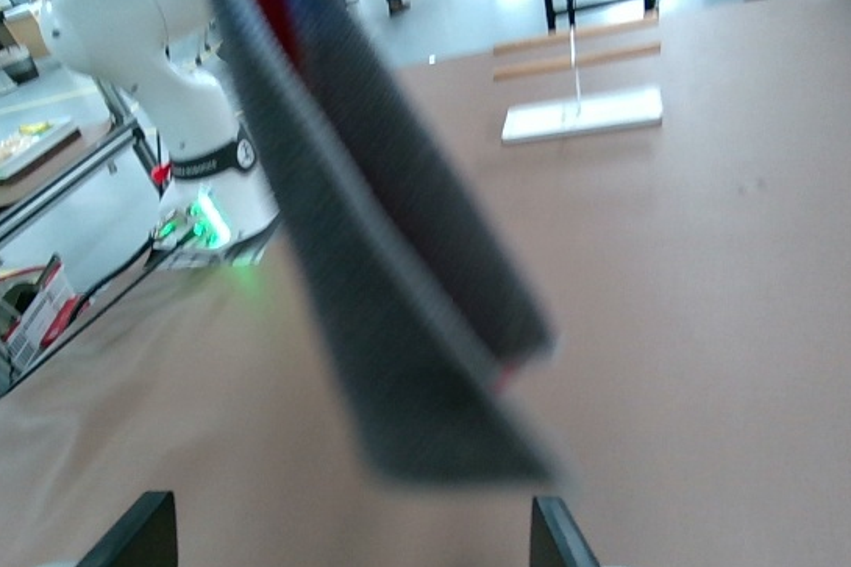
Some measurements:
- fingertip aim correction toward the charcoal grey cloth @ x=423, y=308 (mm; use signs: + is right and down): [20, -46]
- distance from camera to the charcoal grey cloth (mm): 220
